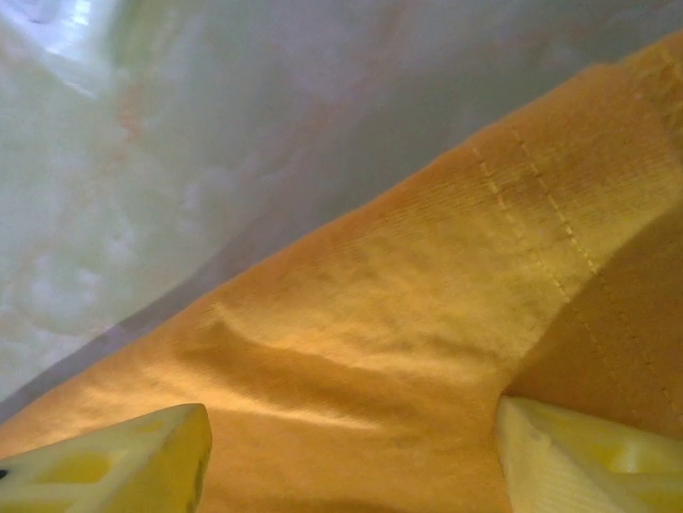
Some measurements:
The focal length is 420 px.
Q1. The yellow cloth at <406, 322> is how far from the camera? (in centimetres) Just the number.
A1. 8.7

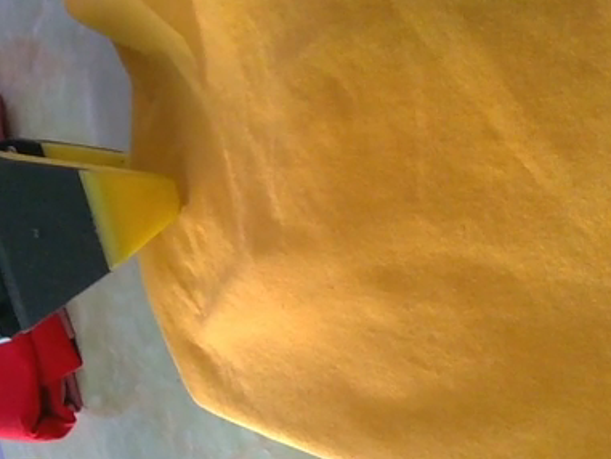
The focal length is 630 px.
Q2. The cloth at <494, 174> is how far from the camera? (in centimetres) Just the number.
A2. 15.9

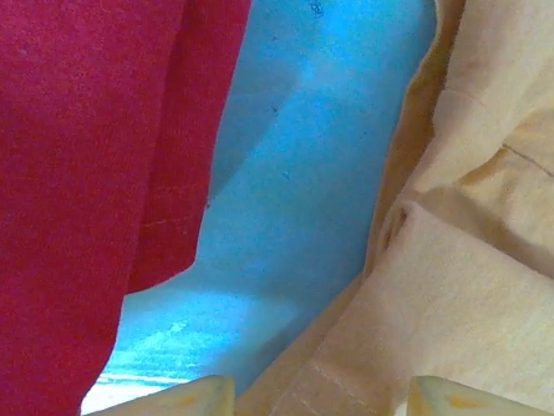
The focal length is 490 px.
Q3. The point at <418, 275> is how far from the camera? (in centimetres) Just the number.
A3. 11.3

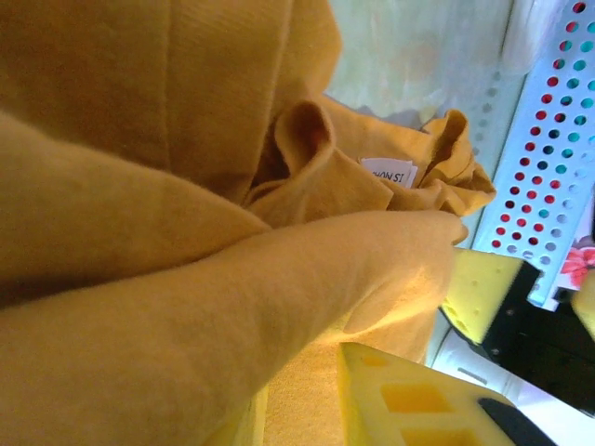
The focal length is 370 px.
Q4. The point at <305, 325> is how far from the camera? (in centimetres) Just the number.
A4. 7.0

